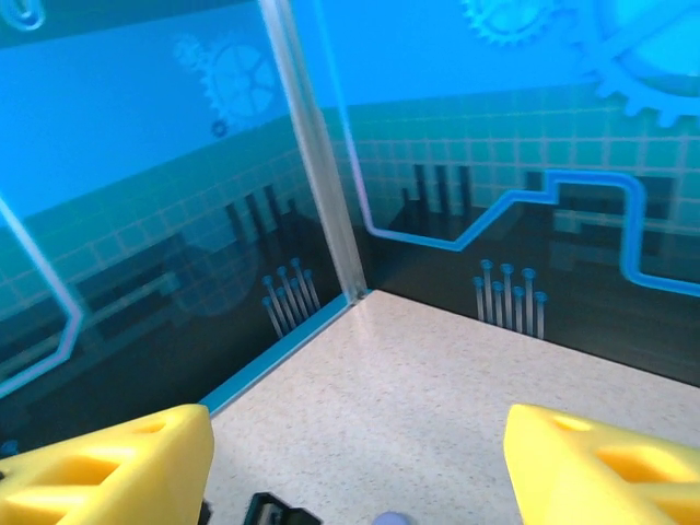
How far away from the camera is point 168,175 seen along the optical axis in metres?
0.684

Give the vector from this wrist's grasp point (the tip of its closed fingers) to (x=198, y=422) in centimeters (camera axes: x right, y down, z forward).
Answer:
(-3.2, -0.3, -0.7)

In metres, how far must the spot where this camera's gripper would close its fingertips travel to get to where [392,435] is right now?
0.569

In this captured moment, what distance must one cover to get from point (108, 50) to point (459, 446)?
2.404ft

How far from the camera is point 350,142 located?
0.813 m

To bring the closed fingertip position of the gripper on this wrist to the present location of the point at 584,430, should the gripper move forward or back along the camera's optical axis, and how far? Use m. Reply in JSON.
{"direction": "back", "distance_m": 0.018}

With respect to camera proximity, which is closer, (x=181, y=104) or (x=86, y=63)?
(x=86, y=63)

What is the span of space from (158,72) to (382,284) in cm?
58.4

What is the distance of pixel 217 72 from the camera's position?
2.313ft

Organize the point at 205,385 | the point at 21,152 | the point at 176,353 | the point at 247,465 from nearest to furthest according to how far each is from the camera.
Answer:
the point at 21,152 < the point at 247,465 < the point at 176,353 < the point at 205,385

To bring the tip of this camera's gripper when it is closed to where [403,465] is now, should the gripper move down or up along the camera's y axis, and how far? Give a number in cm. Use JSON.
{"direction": "down", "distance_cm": 23.2}

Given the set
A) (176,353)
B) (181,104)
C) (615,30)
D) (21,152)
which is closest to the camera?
(615,30)

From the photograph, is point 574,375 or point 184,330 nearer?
point 574,375

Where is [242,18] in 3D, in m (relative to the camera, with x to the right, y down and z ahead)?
(-0.184, -0.419, 0.715)

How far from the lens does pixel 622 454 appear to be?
7.0 centimetres

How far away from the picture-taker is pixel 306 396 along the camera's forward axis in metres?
0.728

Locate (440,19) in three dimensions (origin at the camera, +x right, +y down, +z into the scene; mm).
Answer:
(121, -338, 579)

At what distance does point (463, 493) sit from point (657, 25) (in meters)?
0.557

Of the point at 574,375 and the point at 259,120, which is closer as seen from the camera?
the point at 574,375

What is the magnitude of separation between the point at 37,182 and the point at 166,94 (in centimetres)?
22.3

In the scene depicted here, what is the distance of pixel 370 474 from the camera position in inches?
22.55

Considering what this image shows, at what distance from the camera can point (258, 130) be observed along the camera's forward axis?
2.552 feet

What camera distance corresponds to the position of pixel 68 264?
1.994ft

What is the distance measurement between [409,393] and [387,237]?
0.322 m

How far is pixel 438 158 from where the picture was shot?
2.269 feet

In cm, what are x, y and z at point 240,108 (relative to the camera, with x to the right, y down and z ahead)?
(-19.5, -27.6, 74.5)

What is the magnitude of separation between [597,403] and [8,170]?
2.757ft
